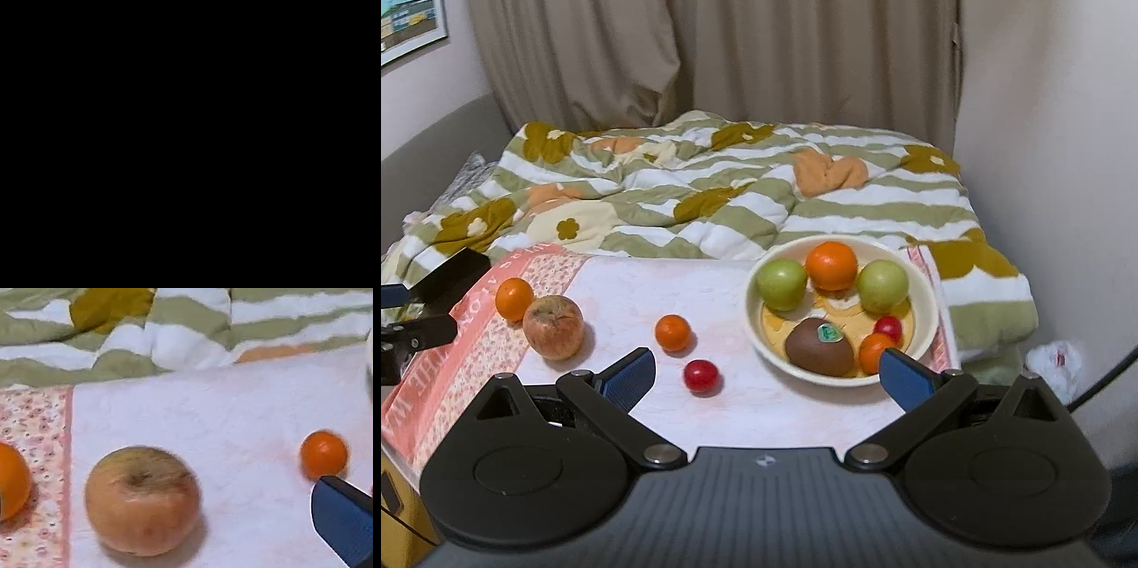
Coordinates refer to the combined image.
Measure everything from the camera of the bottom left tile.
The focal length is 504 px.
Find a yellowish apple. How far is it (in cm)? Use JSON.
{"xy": [142, 501], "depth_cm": 28.0}
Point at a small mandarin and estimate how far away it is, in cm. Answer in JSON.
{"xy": [323, 454], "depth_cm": 34.0}
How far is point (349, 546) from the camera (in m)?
0.114
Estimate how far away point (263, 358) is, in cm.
71.3
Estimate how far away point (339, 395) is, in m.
0.422
